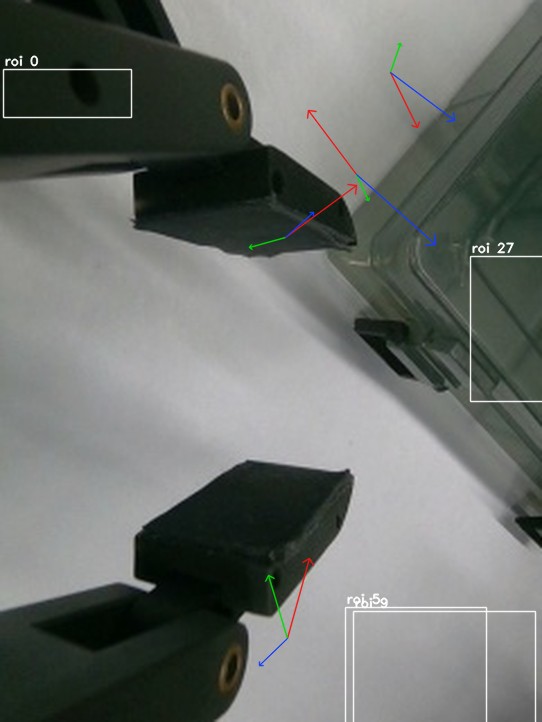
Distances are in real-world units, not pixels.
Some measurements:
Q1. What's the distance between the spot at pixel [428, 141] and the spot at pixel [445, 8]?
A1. Roughly 4.3 cm.

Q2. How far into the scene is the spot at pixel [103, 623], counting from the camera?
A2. Roughly 7.6 cm.

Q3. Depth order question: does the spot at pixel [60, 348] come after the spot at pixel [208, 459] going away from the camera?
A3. No.

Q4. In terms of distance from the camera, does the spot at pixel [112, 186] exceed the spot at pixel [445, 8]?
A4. No.

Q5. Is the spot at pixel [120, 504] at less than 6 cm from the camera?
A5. No.

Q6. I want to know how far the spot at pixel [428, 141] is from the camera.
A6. Roughly 15.7 cm.

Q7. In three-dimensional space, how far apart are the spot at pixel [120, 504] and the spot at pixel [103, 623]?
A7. Roughly 7.4 cm.

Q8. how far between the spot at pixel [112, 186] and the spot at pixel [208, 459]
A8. Roughly 8.5 cm.

